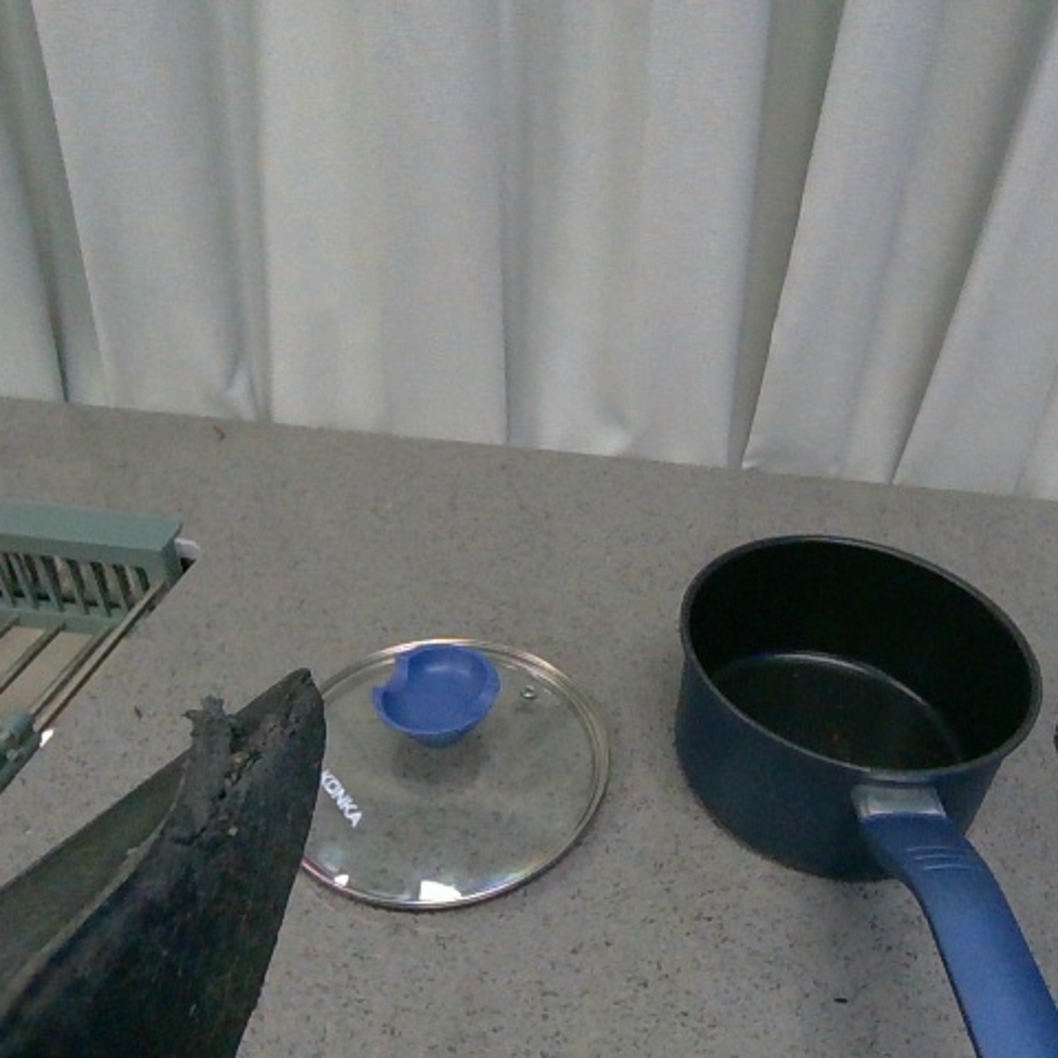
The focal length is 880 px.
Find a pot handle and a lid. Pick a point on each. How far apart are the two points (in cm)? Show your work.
Pot handle: at (920, 847), depth ≈ 31.6 cm
Lid: at (435, 816), depth ≈ 41.9 cm
Gap across the image ≈ 19.6 cm
Depth gap = 41.9 - 31.6 = 10.3 cm
Distance = √(gap across the image² + depth gap²) = √(19.6² + 10.3²) = 22.1 cm
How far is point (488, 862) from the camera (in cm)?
39.8
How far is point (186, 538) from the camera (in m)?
0.61
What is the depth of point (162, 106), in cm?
61.1
